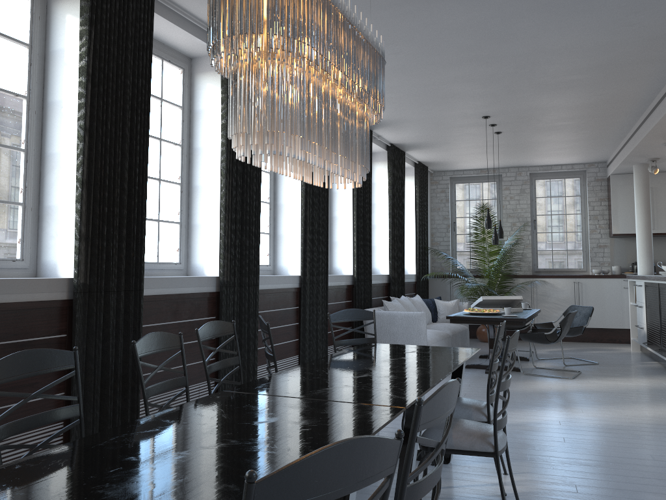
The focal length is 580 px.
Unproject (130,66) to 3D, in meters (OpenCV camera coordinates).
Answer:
(-1.40, -1.11, 3.99)

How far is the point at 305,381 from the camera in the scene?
292cm

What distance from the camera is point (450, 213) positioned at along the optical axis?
1174 cm

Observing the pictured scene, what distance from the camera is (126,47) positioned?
396cm

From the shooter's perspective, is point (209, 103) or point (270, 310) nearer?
point (209, 103)

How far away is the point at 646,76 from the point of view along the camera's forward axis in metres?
6.10

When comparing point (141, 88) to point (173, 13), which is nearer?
point (141, 88)

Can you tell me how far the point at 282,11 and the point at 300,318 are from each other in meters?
4.63

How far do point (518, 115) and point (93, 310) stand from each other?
5.96 m

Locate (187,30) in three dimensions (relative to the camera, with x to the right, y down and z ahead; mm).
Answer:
(-1187, -1604, 4707)

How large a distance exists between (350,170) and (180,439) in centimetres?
140

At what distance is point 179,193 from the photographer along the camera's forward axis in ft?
16.7

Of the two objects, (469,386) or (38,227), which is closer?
(38,227)

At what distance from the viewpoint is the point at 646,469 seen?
3.65m

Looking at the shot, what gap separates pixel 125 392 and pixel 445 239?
8.66 m

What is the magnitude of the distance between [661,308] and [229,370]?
17.8 ft

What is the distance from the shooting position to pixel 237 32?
7.10 ft

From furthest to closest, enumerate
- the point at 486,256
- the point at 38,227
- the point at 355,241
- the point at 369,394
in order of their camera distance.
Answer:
the point at 486,256, the point at 355,241, the point at 38,227, the point at 369,394

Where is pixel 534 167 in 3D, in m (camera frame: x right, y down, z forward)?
(3.93, -1.15, 11.22)

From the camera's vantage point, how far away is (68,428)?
2.26 metres

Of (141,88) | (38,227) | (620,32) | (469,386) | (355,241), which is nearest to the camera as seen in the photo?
(38,227)

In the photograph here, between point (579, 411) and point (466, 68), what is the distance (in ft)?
11.3

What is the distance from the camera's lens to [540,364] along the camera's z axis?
7846 mm
